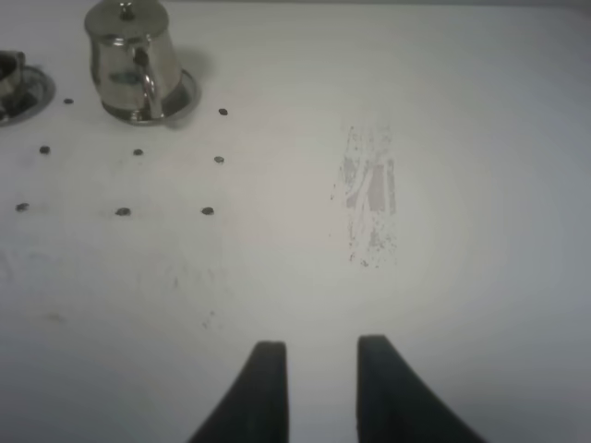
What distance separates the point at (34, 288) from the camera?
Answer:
42.7 centimeters
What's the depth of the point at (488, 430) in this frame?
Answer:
36.9 centimeters
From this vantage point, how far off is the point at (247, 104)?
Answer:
56.8 centimeters
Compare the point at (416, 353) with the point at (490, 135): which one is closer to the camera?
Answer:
the point at (416, 353)
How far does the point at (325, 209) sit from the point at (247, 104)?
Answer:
15.6 centimeters
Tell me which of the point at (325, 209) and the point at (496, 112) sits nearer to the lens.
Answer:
the point at (325, 209)
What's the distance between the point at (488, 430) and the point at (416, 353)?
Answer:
6.6 centimeters
